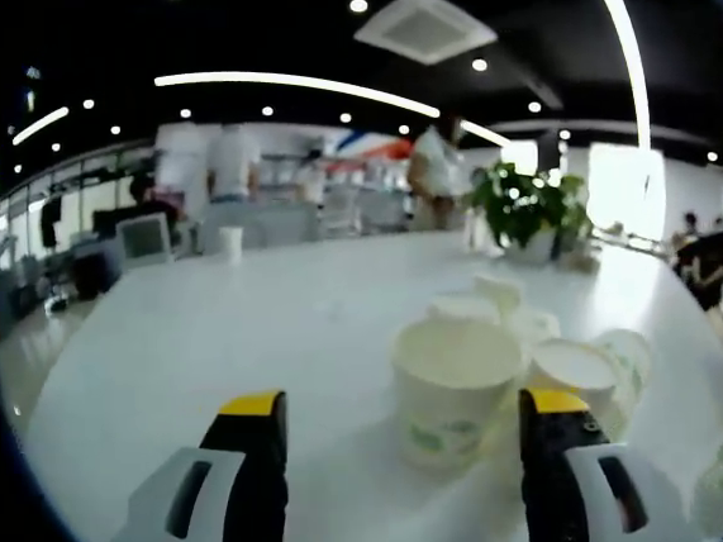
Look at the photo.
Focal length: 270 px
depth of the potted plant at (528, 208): 588 mm
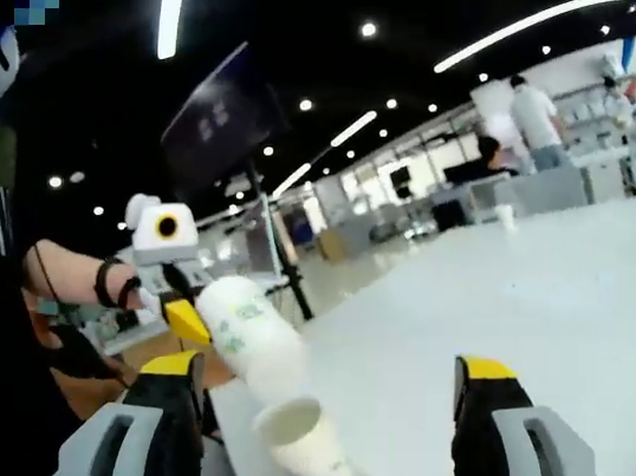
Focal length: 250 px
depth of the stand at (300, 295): 868 mm
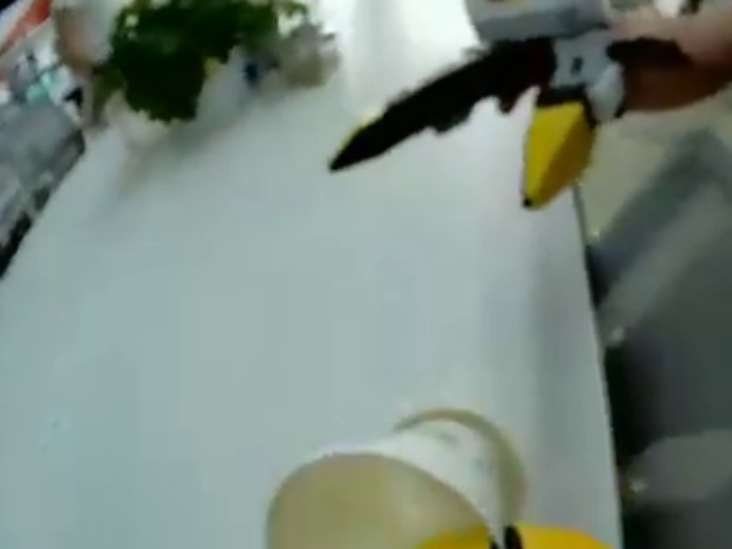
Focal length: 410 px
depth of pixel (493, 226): 378 mm
